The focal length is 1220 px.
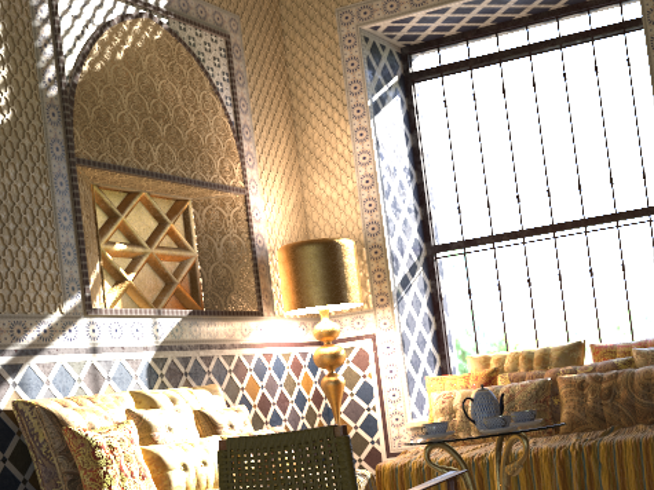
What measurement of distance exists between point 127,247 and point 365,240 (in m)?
2.74

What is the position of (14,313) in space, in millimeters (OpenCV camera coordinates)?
(-2130, 477, 8619)

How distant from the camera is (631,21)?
1193cm

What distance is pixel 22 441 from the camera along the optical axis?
27.7 ft

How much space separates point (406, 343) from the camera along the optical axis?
474 inches

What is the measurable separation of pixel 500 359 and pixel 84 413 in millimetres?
4213

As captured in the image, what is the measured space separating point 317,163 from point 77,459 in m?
5.19

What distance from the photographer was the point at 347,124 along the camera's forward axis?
12.3m

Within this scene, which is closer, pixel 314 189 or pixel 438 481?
pixel 438 481

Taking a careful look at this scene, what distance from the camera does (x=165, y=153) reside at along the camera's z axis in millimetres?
10513

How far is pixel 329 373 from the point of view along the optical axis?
446 inches

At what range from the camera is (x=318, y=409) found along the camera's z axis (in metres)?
12.0

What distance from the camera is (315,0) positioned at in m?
12.6

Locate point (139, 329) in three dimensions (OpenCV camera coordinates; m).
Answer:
(-1.47, 0.67, 9.79)

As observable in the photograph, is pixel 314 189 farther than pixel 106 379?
Yes

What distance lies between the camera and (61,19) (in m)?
9.65

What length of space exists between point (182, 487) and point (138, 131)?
3150 mm

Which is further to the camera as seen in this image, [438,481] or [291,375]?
[291,375]

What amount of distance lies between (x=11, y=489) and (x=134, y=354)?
1.69 metres

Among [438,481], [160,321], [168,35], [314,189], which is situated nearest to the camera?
[438,481]

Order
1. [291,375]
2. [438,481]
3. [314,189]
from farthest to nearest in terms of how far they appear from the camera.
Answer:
[314,189] > [291,375] > [438,481]

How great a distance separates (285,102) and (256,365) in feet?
9.40

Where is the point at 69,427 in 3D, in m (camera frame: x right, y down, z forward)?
(-1.65, 1.18, 8.00)
